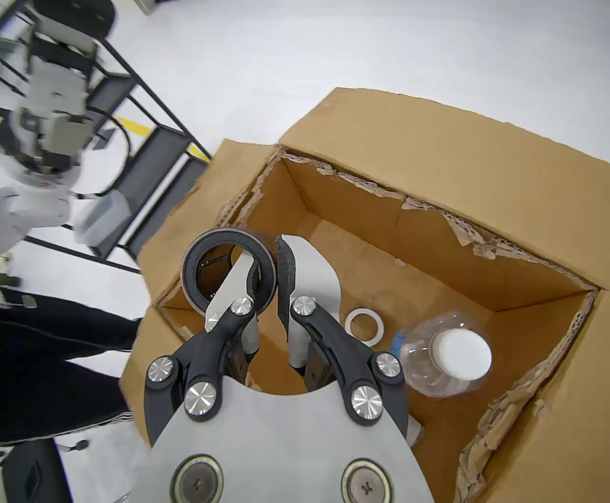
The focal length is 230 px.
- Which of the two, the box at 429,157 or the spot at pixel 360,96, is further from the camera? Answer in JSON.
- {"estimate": "spot at pixel 360,96"}
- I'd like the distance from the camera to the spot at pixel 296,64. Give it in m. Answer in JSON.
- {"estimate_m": 1.619}
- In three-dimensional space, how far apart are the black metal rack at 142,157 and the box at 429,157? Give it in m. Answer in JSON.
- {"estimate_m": 1.345}
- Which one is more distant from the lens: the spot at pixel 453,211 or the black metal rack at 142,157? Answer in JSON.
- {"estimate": "black metal rack at 142,157"}
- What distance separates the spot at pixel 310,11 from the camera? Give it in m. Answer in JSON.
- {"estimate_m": 1.789}
